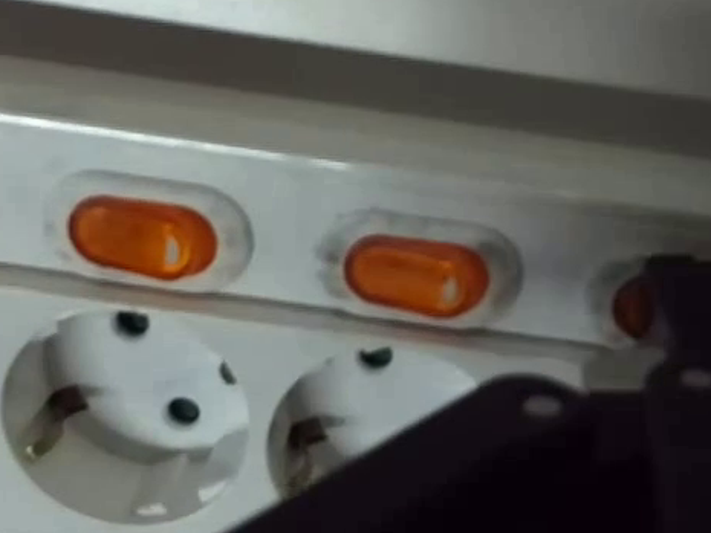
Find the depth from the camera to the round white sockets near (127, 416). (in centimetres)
20.8 cm.

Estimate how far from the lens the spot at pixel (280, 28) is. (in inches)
7.7 in.

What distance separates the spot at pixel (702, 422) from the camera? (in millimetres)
116 mm.

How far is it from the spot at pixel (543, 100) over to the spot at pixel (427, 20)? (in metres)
0.025 m.

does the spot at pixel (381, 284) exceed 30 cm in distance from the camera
No.

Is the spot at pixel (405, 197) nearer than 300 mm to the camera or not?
Yes.

